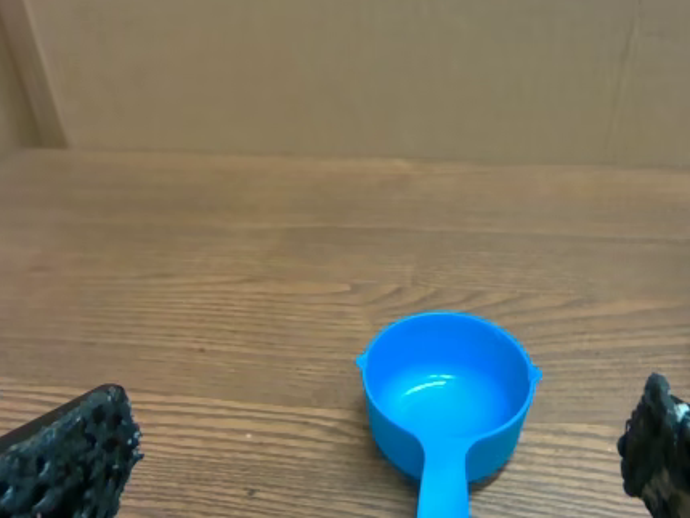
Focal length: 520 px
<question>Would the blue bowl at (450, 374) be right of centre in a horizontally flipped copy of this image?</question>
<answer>No</answer>
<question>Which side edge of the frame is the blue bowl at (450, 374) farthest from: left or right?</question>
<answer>Left</answer>
